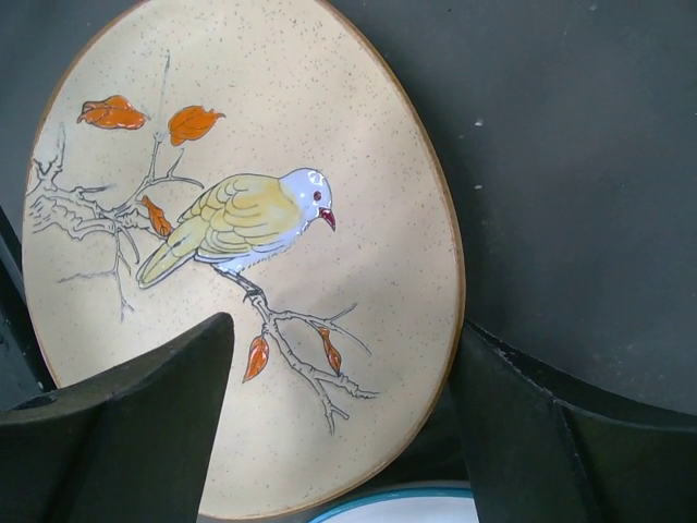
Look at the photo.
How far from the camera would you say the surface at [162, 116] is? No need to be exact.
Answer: 18 centimeters
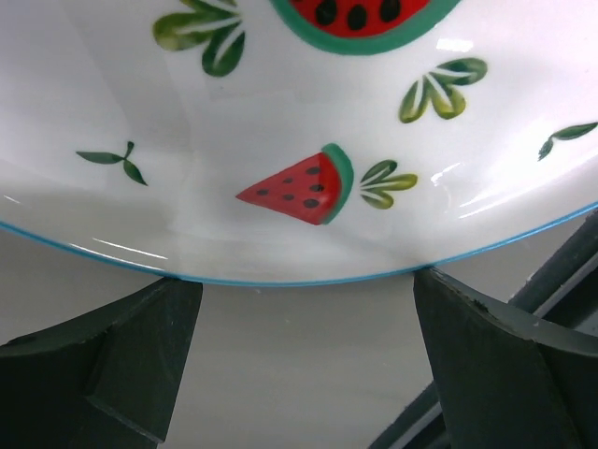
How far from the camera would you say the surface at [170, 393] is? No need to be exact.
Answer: 12 centimeters
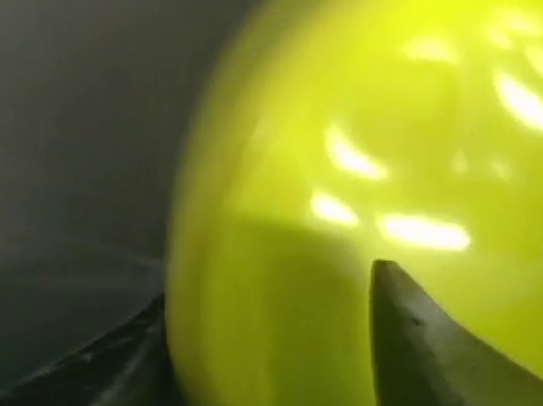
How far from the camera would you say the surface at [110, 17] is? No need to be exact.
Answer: 14 centimeters
